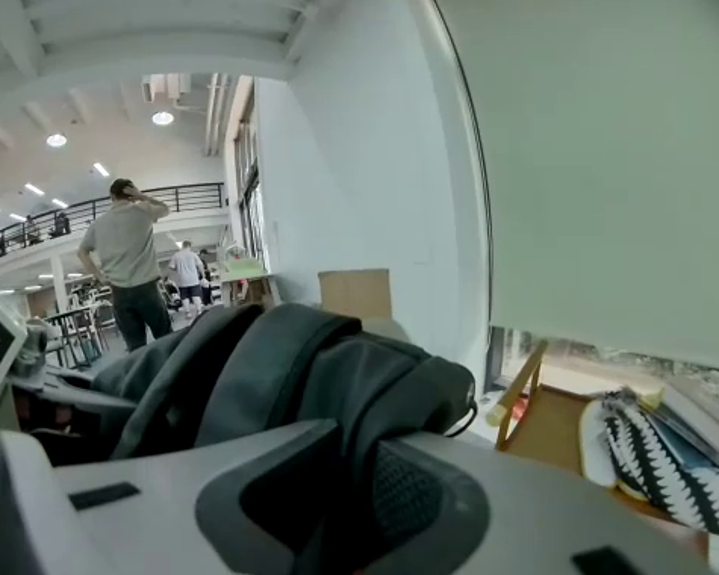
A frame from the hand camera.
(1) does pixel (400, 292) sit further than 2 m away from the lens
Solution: Nope.
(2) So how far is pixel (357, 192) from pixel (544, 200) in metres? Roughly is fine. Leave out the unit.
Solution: 0.80
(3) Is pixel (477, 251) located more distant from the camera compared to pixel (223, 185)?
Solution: Nope.
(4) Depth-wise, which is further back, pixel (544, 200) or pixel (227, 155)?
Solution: pixel (227, 155)
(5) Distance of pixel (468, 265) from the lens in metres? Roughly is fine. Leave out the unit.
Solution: 0.76
